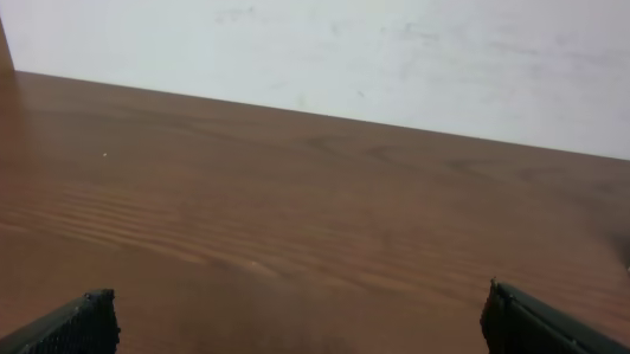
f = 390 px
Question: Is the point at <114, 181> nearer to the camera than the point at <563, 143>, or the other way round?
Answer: the point at <114, 181>

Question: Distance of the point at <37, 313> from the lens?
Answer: 260 mm

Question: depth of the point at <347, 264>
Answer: 345 mm

